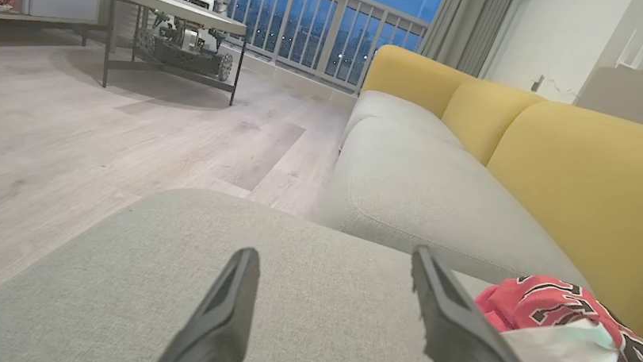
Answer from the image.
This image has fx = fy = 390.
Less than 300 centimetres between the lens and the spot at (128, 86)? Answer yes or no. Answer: Yes
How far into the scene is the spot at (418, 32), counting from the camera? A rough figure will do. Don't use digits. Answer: Three hundred eighty-two centimetres
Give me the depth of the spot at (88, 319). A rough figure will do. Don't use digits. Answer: Twenty-seven centimetres
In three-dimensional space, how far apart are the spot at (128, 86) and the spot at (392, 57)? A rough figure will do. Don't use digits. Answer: One hundred seventy-eight centimetres
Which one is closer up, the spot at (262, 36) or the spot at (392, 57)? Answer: The spot at (392, 57)
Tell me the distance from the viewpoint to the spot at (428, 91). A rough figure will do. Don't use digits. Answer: Two hundred eighty-five centimetres
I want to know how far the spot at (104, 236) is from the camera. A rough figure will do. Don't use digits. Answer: Thirty-seven centimetres
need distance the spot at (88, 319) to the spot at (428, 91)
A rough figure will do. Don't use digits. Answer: Two hundred eighty-four centimetres
